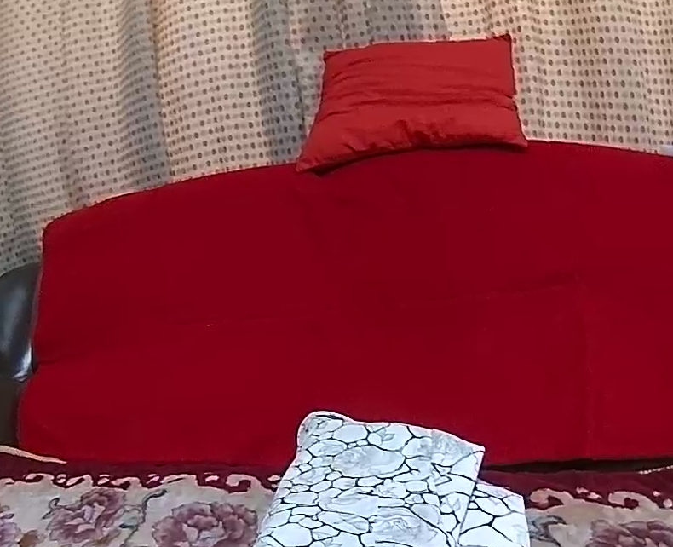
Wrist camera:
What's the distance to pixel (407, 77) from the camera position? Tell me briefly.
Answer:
Seen from the camera, pixel (407, 77) lies at a depth of 99.5 cm.
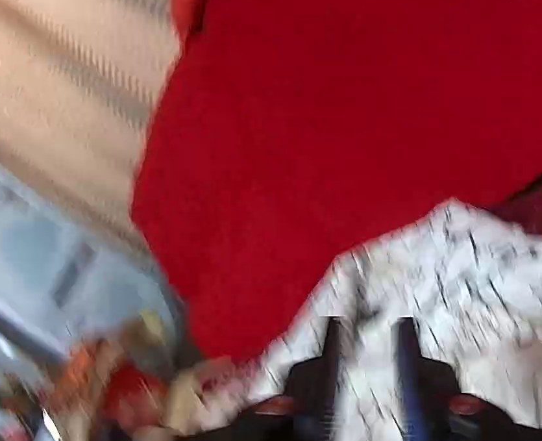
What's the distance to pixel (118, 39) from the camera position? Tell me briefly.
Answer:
Seen from the camera, pixel (118, 39) lies at a depth of 98.5 cm.
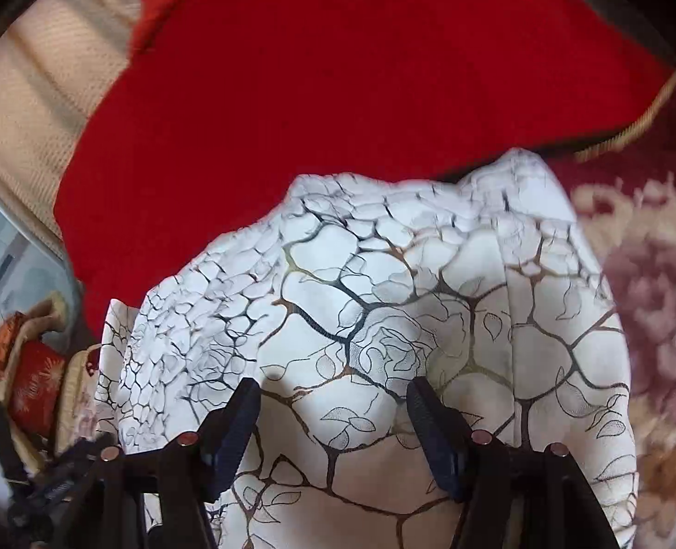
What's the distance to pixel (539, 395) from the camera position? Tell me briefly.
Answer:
Seen from the camera, pixel (539, 395) lies at a depth of 9.2 cm.
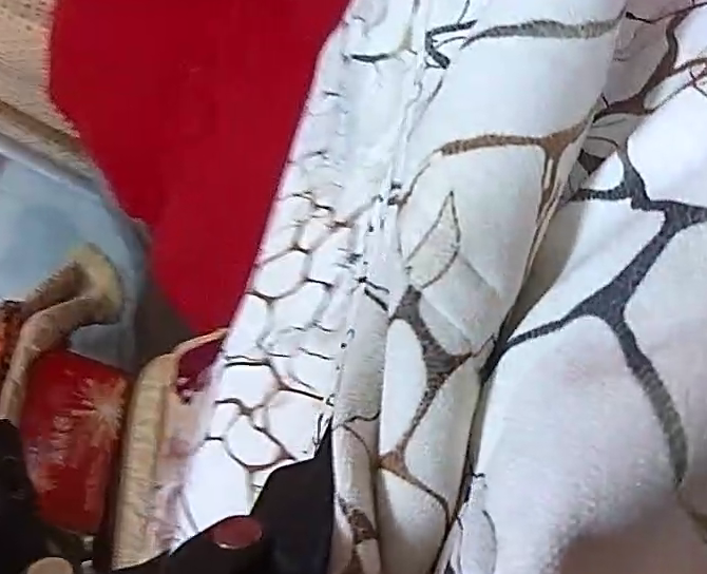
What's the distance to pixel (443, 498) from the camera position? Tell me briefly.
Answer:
Seen from the camera, pixel (443, 498) lies at a depth of 8.5 cm.
